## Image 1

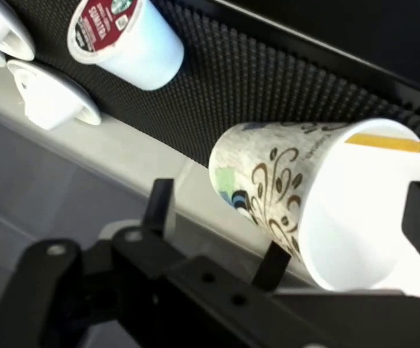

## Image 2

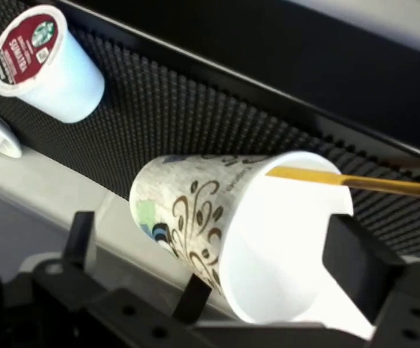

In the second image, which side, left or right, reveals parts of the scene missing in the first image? right
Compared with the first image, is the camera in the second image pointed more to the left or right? right
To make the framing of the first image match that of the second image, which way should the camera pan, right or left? right
